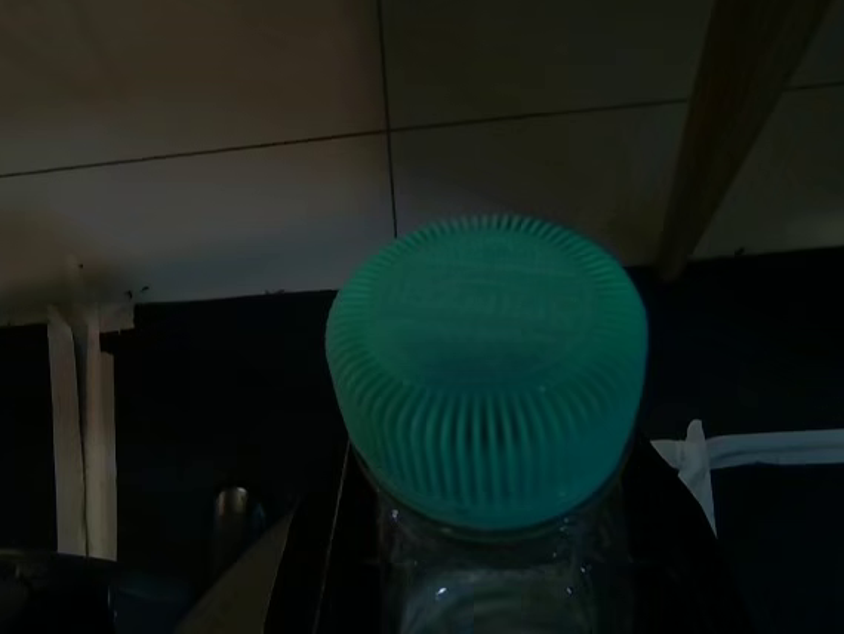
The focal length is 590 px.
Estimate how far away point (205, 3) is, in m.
0.780
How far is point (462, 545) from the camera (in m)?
0.064
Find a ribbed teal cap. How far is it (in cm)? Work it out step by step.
Location: (487, 341)
Edges: (486, 217), (486, 529)
Span in pixels = 529 − 217 = 312 px
Actual span ≈ 3.7 cm
Distance = focal length × actual span ÷ span in pixels = 590 × 3.7 ÷ 312 = 7.0 cm
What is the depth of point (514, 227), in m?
0.075
